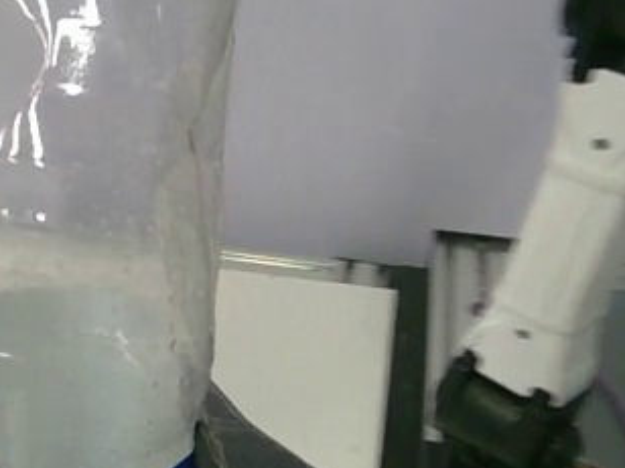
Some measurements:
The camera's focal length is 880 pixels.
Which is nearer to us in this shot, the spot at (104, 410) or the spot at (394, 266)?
spot at (104, 410)
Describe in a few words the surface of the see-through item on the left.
shiny and creased, with bright glints
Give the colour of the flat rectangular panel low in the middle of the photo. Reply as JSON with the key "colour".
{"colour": "white"}
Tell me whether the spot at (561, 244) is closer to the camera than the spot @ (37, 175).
no
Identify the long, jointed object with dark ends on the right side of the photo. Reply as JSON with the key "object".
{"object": "robot arm"}
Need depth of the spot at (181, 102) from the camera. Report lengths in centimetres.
9.3
